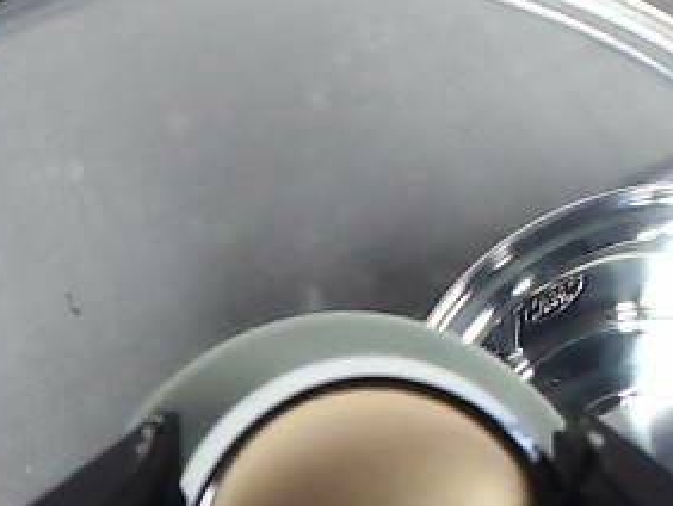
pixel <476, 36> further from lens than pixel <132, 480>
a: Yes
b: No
a
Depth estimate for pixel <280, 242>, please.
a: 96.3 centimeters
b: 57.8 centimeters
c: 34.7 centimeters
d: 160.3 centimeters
b
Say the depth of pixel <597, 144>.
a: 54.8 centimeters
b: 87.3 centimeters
a
